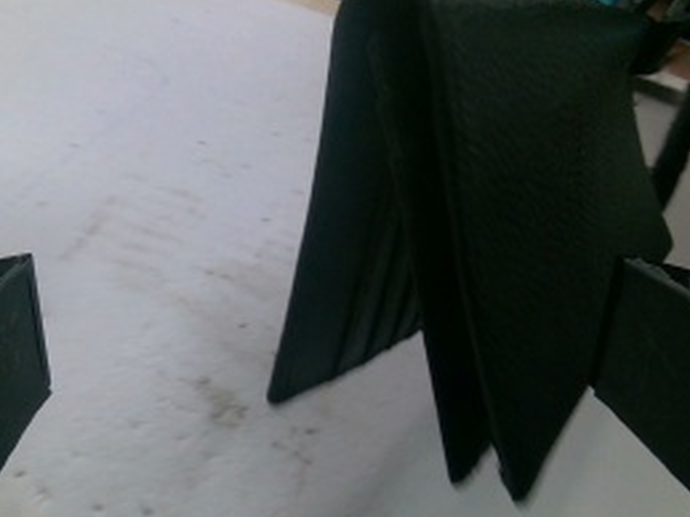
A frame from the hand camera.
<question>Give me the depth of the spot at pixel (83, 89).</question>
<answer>13.4 inches</answer>
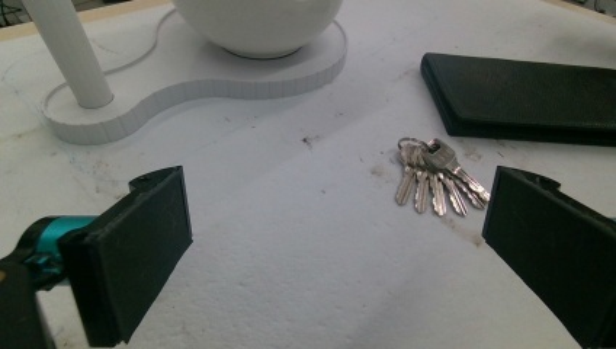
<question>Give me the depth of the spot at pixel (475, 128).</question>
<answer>8.9 inches</answer>
